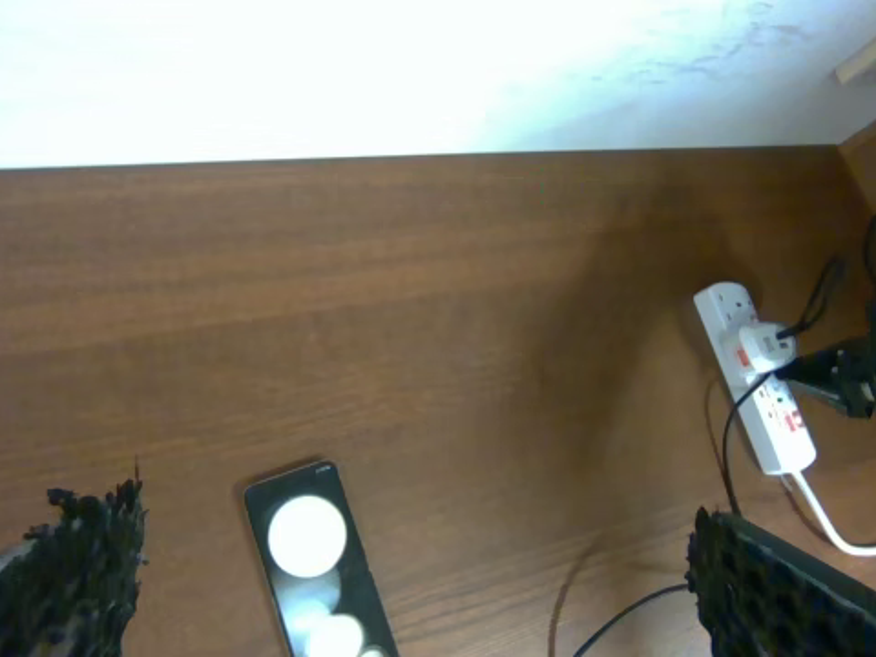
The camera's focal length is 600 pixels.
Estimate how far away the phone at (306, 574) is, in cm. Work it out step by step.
True span ~ 6.9 cm
Edges: (270, 587), (363, 556)
Span in pixels = sqrt((363 - 270)**2 + (587 - 556)**2) = 98 px
Distance = focal length * true span / span in pixels = 600 * 6.9 / 98 = 42.2 cm
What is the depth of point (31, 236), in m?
0.443
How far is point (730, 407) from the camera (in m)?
0.628
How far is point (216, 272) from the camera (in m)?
0.484
